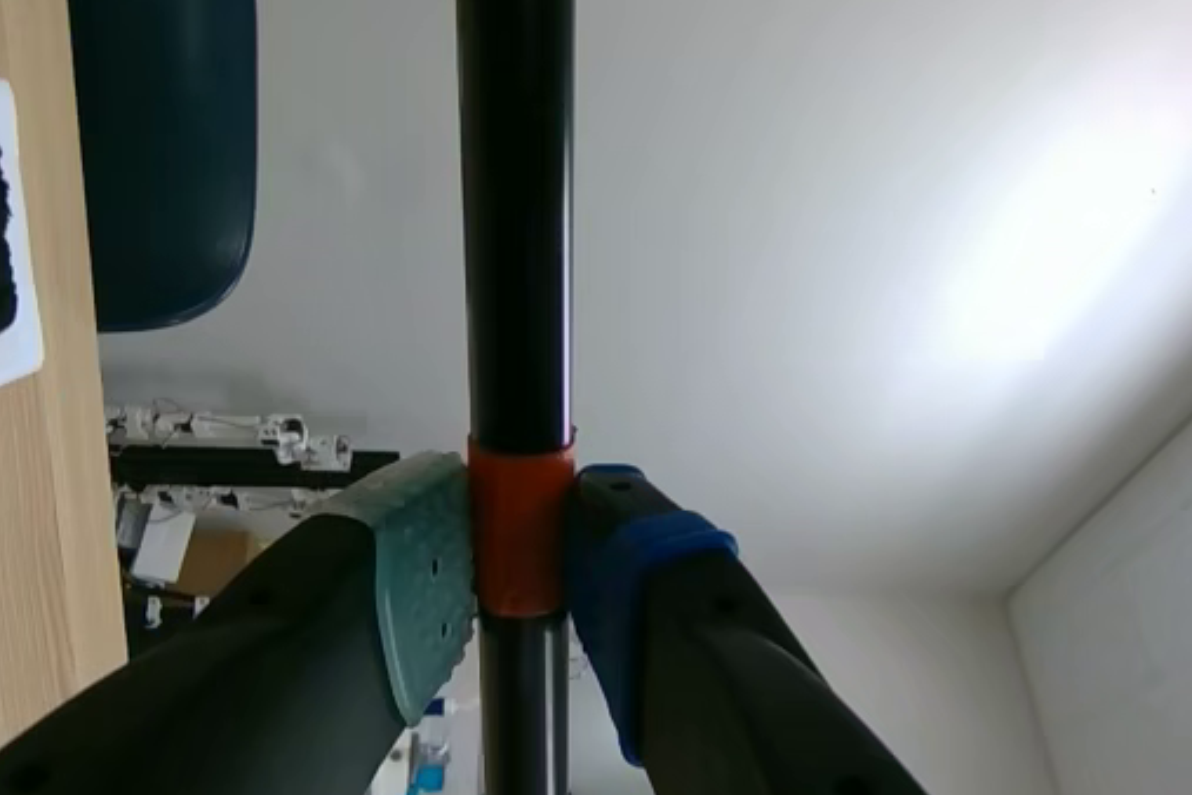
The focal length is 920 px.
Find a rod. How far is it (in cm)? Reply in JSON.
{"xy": [518, 191], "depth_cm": 10.4}
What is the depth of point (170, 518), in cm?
183.6
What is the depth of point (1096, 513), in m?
2.44
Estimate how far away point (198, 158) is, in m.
0.63
